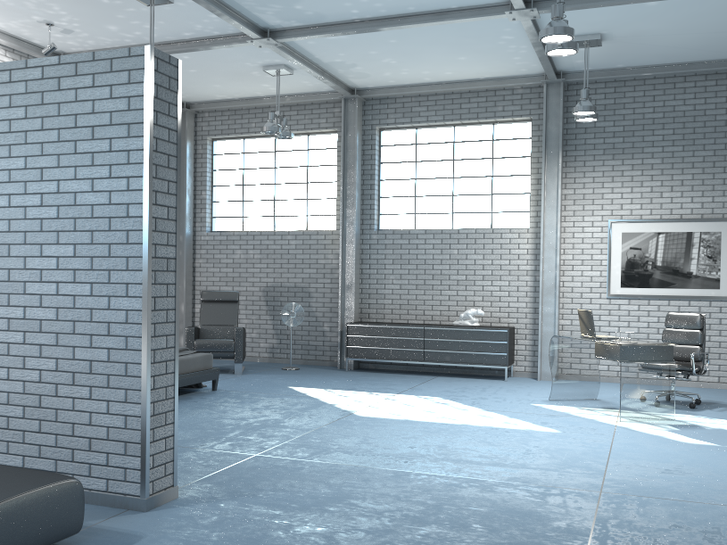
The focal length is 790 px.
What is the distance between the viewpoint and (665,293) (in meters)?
10.2

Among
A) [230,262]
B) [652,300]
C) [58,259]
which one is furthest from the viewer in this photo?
[230,262]

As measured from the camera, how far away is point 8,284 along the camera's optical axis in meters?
4.52

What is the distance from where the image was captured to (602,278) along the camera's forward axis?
411 inches

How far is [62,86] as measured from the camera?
4398mm

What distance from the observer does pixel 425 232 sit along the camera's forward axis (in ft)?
36.9

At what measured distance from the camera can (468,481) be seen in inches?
198

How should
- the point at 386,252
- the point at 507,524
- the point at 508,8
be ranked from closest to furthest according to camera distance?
the point at 507,524
the point at 508,8
the point at 386,252

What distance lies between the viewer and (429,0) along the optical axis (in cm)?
781

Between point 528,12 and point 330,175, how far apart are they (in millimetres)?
4787

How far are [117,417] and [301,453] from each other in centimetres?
180

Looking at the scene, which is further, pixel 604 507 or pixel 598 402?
pixel 598 402

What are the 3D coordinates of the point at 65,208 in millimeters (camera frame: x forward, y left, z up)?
(4382, 1670, 360)

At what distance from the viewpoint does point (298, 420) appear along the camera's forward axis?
7.06 metres

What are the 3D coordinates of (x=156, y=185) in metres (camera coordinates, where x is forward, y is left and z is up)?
(4.27, 1.12, 0.47)

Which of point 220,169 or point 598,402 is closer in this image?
point 598,402

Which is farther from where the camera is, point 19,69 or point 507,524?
point 19,69

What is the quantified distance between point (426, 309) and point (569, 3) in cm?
478

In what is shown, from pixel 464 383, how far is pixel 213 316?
3.59 metres

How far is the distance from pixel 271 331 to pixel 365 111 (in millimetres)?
3565

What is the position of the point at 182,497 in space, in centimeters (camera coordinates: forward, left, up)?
(448, 104, -130)

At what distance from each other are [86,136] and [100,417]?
1560 millimetres

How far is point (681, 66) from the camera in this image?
32.7 feet
